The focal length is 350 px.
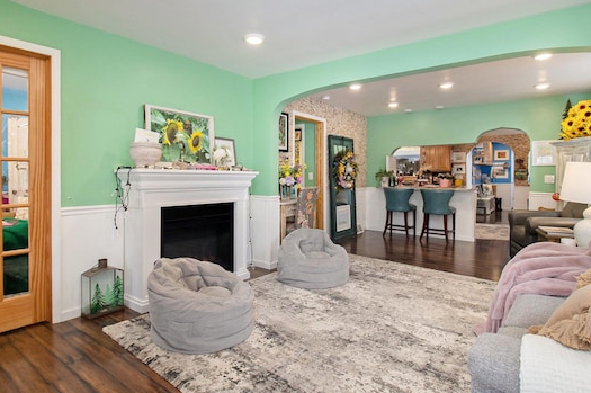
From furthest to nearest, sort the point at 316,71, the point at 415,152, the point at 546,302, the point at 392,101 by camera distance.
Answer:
the point at 415,152
the point at 392,101
the point at 316,71
the point at 546,302

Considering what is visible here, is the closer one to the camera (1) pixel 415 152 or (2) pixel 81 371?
(2) pixel 81 371

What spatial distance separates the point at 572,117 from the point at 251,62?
4187 mm

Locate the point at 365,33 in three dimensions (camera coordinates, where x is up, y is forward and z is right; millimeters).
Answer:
(1423, 2978, 610)

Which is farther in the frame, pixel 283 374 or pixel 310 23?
pixel 310 23

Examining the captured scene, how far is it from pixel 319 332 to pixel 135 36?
9.78 ft

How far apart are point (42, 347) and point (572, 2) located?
4.44 m

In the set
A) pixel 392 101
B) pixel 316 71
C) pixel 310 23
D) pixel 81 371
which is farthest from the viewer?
pixel 392 101

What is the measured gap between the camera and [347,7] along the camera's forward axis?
2.54 meters

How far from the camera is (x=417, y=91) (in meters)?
5.15

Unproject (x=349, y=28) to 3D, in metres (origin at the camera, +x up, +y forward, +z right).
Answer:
(1.42, 2.89, 0.46)

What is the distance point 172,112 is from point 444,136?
5061 mm

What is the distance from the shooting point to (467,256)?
4.99 metres

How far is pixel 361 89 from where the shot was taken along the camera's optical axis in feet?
16.5

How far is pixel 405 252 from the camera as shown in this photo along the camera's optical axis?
204 inches

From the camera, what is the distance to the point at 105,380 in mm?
2047

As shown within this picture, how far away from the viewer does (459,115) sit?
20.7ft

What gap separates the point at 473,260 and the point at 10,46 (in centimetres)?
540

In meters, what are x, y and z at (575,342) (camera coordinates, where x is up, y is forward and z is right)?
(-0.40, 0.94, 0.76)

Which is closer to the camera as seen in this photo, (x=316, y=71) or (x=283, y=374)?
(x=283, y=374)

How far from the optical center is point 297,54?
3512 mm

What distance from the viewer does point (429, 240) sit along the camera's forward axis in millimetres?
6166

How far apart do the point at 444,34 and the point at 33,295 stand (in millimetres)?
4034
